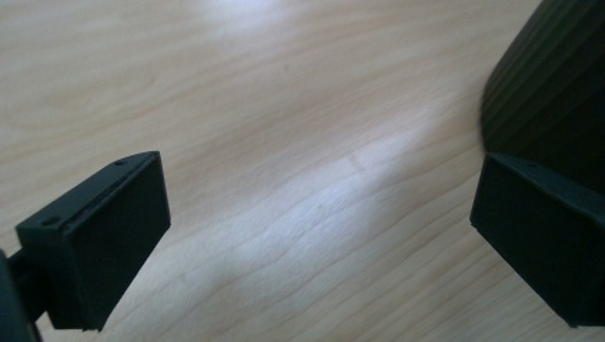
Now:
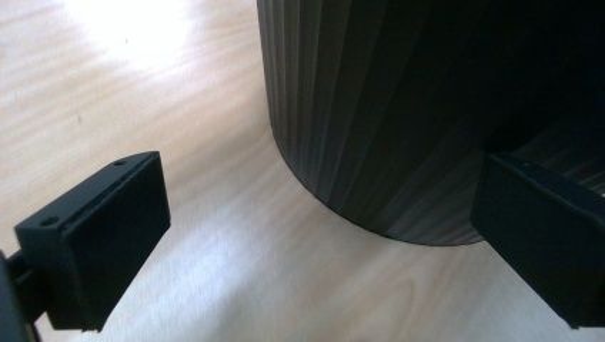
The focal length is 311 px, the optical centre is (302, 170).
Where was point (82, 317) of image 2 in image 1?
on the gripper
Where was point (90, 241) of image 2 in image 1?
on the gripper
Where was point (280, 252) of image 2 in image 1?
hidden
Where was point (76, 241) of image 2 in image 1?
on the gripper
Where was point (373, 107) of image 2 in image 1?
out of view
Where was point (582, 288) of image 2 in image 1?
on the gripper
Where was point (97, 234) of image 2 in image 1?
on the gripper
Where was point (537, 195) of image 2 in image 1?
on the gripper
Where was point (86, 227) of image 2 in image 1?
on the gripper
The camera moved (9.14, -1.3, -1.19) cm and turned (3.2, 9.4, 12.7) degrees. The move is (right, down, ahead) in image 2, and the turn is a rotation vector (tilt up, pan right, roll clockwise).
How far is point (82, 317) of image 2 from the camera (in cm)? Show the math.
Match in image 1: it moves with the camera, so can't triangulate
Depth ≈ 5.8 cm
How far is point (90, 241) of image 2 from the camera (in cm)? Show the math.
Match in image 1: it moves with the camera, so can't triangulate
Depth ≈ 5.9 cm
